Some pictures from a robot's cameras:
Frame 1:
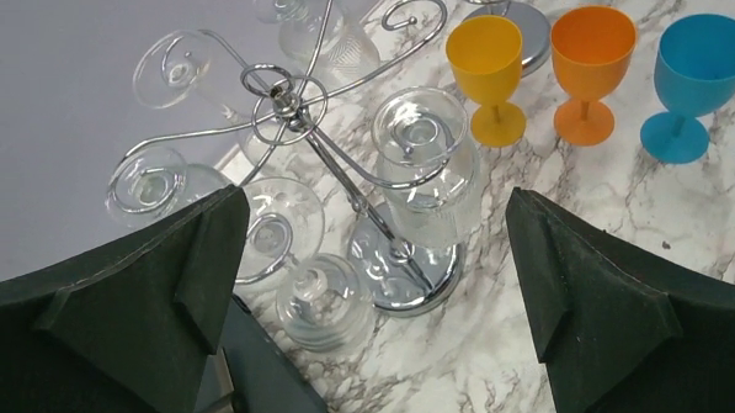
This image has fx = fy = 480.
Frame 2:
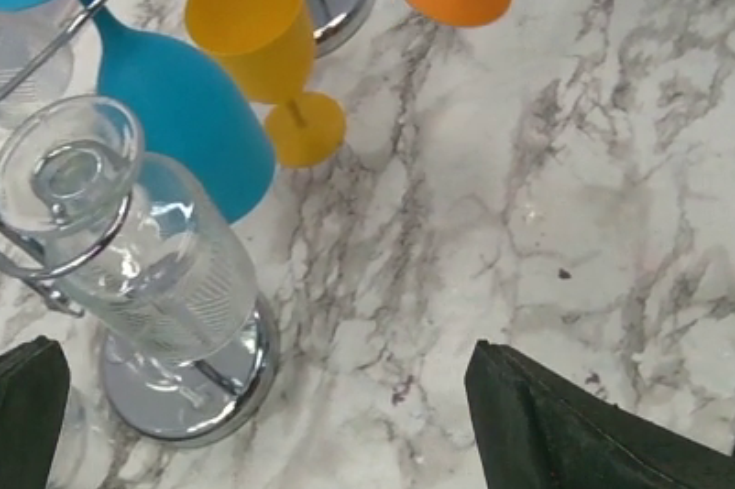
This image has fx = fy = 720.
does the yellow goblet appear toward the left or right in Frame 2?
Left.
